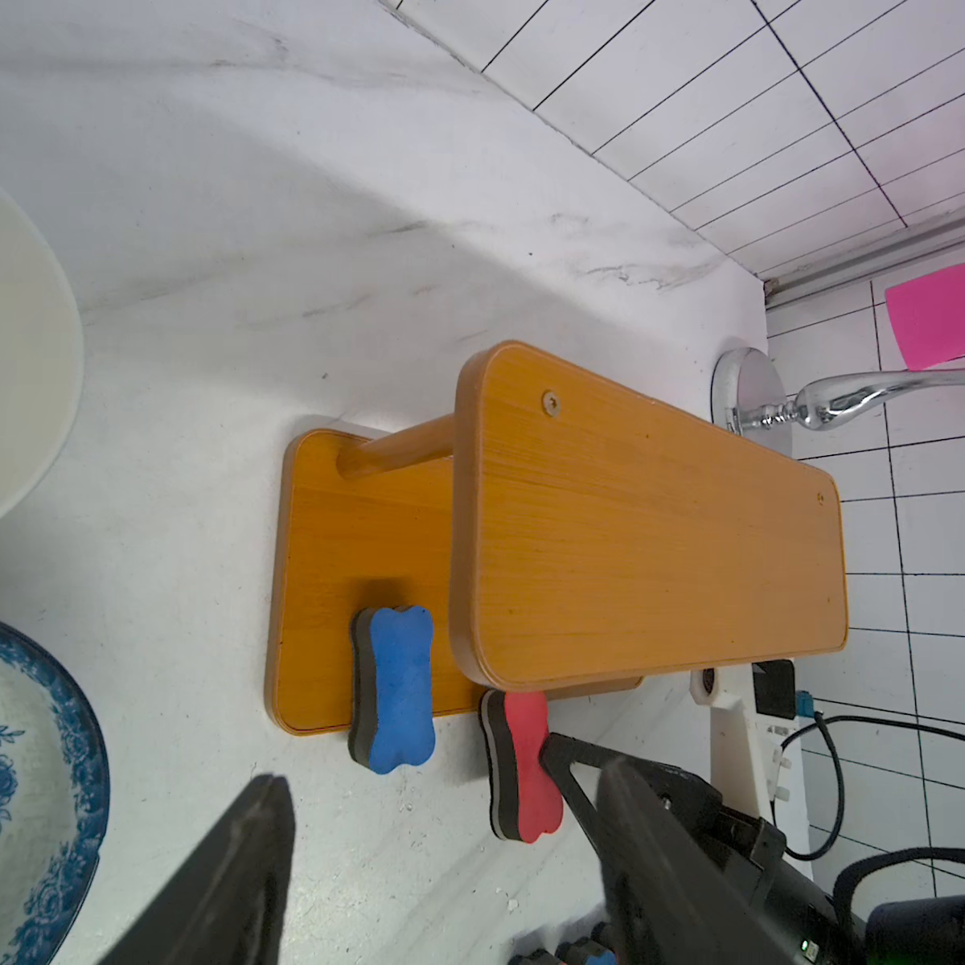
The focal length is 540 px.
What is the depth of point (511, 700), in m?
0.282
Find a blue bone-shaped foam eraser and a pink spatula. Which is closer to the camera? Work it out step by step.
Blue bone-shaped foam eraser: pixel (389, 732), depth ≈ 25.1 cm
Pink spatula: pixel (962, 306), depth ≈ 49.4 cm
Depths: 25.1 < 49.4
Closer: blue bone-shaped foam eraser
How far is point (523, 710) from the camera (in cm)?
28.4
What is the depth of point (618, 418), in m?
0.193
